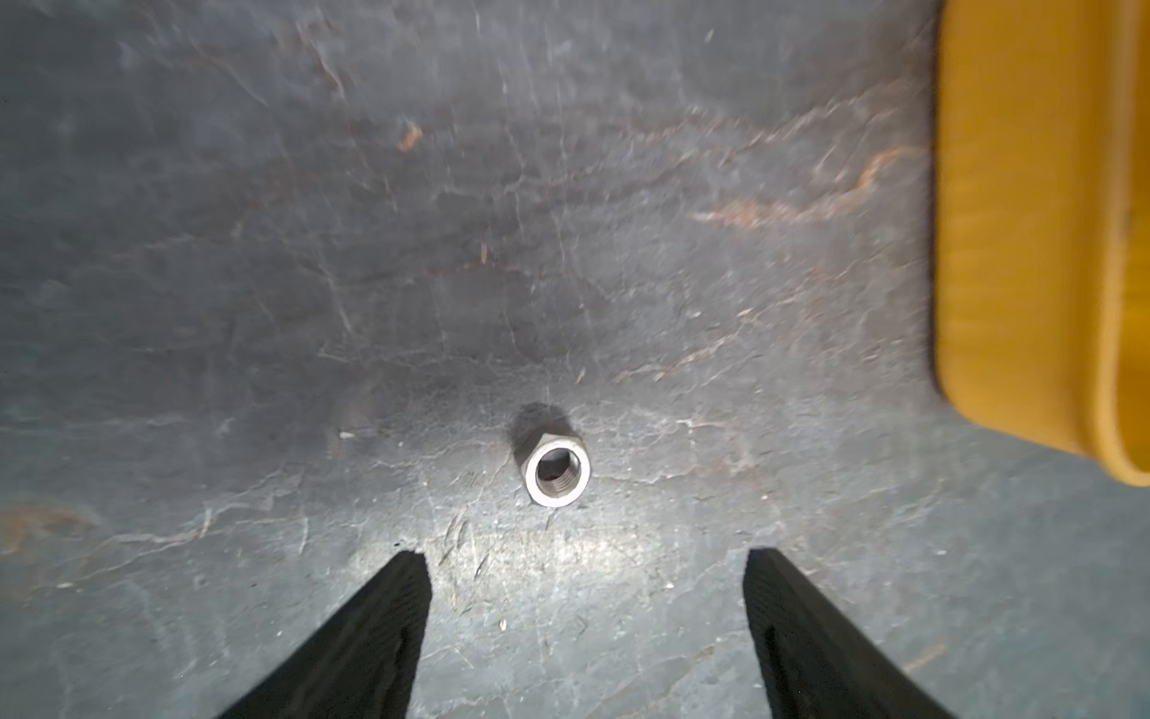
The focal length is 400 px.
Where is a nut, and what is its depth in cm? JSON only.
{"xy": [557, 468], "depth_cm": 14.9}
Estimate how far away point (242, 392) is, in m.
0.12
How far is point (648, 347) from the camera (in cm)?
16.0
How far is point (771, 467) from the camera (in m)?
0.19
